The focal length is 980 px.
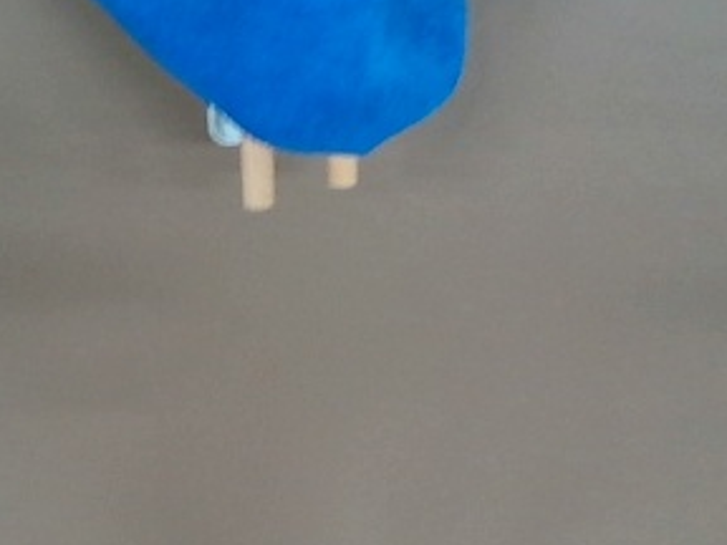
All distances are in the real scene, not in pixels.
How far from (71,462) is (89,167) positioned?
0.204 meters

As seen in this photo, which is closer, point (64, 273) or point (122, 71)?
point (122, 71)

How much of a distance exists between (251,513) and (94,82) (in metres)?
0.305

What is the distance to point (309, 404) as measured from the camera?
2.085ft

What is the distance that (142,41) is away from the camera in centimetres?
43.1

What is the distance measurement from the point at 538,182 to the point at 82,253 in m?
0.279

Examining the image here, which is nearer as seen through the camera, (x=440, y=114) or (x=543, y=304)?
(x=440, y=114)

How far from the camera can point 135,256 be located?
591mm

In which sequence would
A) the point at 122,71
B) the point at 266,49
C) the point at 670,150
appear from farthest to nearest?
the point at 670,150 → the point at 122,71 → the point at 266,49

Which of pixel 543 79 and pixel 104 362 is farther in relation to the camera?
pixel 104 362

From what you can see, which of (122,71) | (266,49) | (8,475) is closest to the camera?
(266,49)

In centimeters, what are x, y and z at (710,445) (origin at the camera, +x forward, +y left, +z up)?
(66.6, -23.2, -11.6)

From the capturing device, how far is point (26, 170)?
56.7cm

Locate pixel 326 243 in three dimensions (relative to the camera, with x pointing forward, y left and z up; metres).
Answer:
(0.597, 0.023, 0.017)

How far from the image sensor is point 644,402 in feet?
2.135

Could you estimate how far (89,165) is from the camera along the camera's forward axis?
1.865 feet

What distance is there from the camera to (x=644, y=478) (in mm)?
672

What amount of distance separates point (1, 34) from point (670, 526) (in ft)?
1.772

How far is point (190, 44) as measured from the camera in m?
0.417

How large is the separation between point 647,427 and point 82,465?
37.7cm

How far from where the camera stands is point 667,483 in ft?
2.215

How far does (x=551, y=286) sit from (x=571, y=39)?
15.1 cm

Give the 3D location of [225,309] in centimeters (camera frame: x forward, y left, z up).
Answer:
(60.8, 8.6, -2.3)
